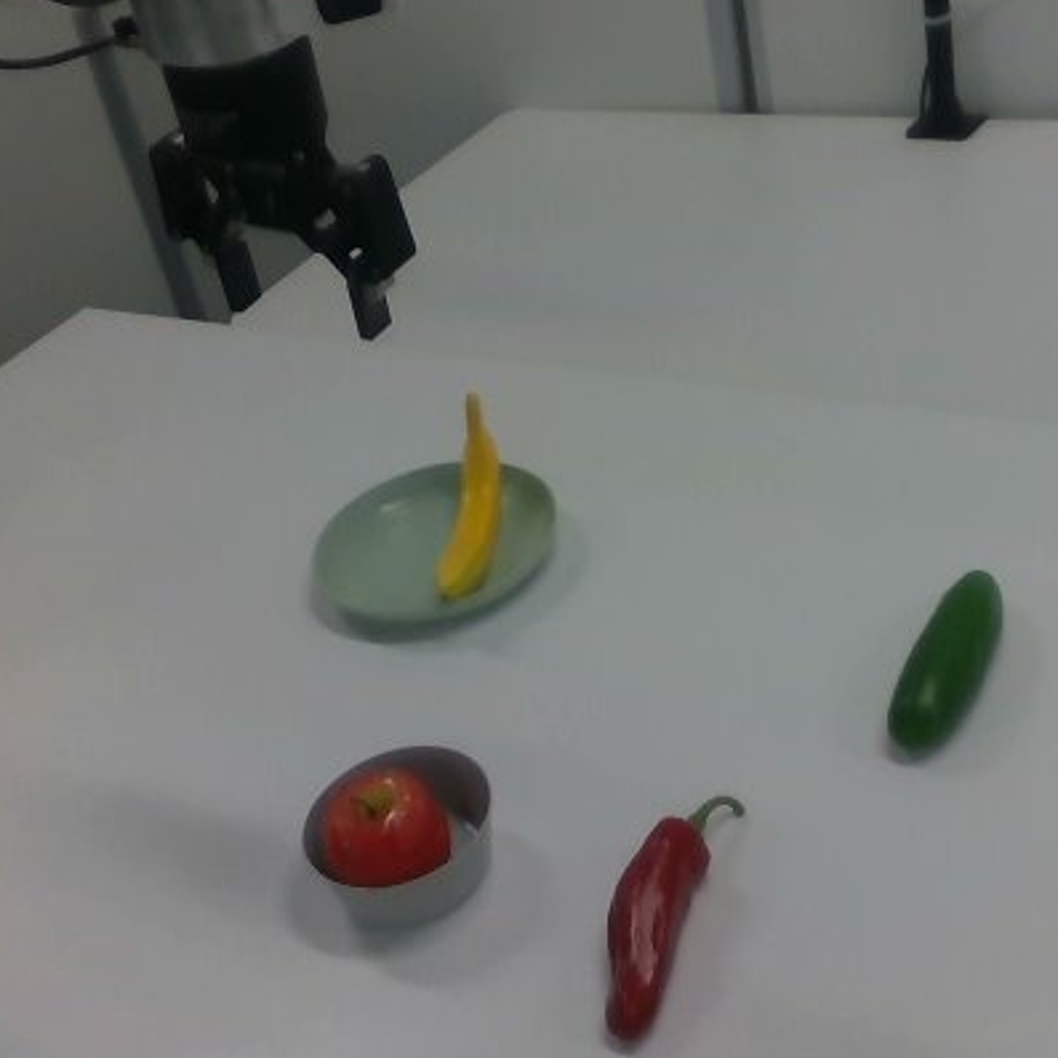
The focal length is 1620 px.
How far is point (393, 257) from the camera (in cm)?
85.0
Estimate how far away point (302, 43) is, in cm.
81.9
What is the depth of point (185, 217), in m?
0.897
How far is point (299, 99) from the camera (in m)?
0.814
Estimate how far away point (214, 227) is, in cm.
88.3
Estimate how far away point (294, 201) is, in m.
0.846
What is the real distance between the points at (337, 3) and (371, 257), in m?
0.129
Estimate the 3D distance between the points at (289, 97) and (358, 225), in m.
0.072
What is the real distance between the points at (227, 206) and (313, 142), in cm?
7.0
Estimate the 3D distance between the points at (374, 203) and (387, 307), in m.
0.070
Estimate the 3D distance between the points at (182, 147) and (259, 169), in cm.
6.0
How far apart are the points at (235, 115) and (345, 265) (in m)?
0.099
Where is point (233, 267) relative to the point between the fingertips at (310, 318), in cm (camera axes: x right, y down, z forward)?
-4.3, -2.9, -0.1
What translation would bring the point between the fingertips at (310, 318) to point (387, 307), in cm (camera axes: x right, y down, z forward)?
4.8, -0.3, -3.1
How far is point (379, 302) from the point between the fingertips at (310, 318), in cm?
6.0
